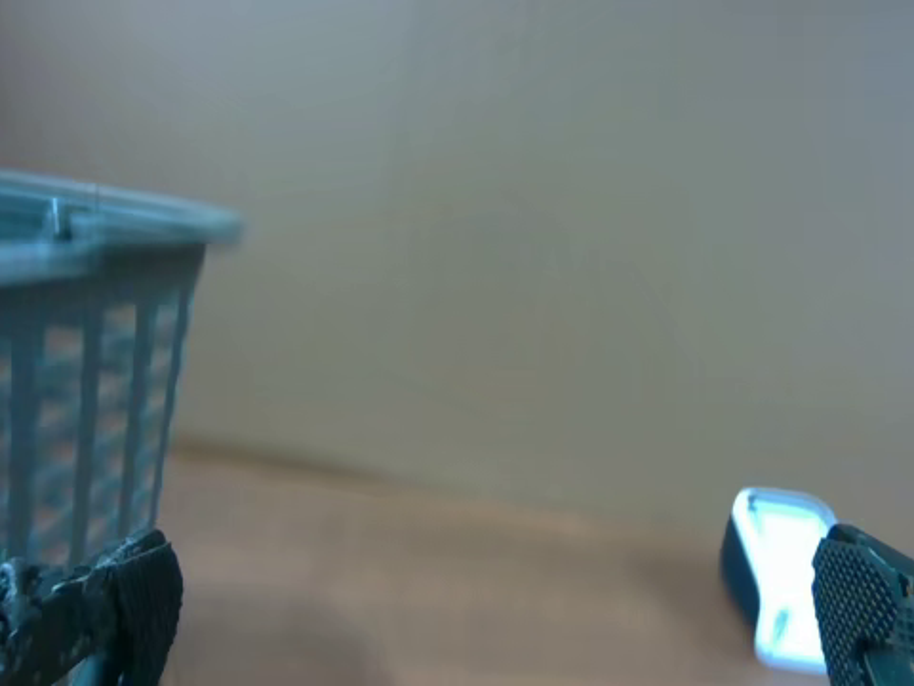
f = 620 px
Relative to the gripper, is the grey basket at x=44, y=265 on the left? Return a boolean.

True

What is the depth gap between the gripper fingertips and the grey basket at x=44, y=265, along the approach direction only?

12.8 centimeters.

